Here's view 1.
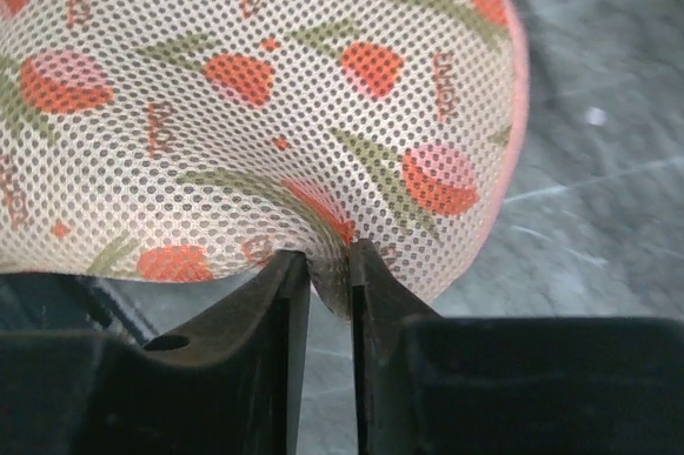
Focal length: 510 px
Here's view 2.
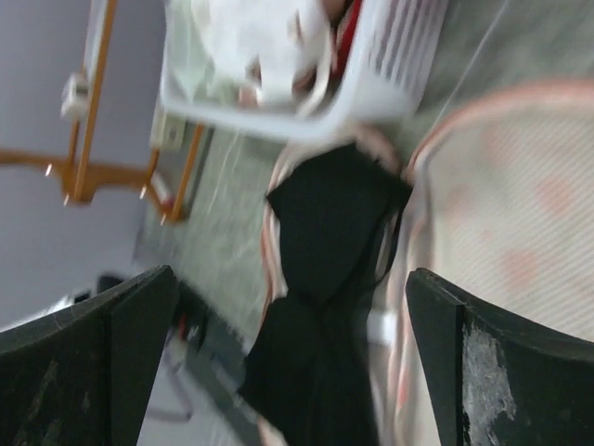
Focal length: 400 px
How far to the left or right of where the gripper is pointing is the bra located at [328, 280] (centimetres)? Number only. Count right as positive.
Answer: +2.2
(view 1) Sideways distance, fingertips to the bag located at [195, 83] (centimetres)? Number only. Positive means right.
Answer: -4.2
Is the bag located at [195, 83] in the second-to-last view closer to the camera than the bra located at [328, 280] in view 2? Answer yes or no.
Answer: yes
